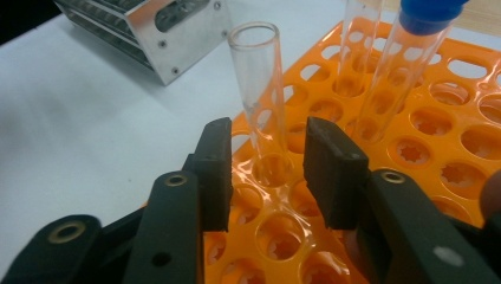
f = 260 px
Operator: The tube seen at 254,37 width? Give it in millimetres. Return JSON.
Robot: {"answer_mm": 15}
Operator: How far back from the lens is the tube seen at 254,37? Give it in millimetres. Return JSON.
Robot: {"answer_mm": 77}
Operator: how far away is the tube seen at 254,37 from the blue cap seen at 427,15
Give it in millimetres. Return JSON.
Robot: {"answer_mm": 45}
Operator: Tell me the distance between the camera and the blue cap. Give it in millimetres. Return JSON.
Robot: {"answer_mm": 65}
